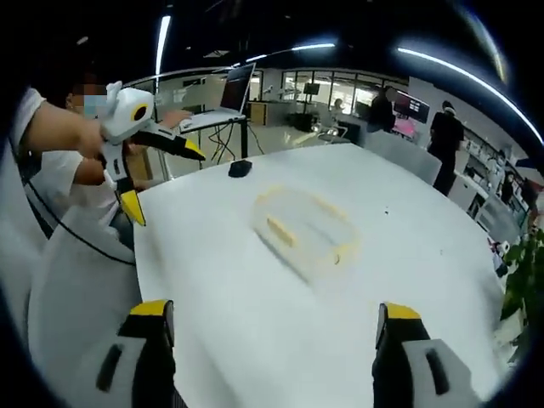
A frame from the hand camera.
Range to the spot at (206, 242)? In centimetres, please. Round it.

The camera is 32 centimetres from the spot at (206, 242).

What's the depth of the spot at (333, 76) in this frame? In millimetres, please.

3879 millimetres, roughly.

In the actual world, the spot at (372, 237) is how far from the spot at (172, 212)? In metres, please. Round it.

That's roughly 0.47 metres.

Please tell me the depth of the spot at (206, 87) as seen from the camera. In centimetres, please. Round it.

Close to 434 centimetres.

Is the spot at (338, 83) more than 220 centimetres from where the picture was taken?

yep

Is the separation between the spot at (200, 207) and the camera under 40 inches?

yep

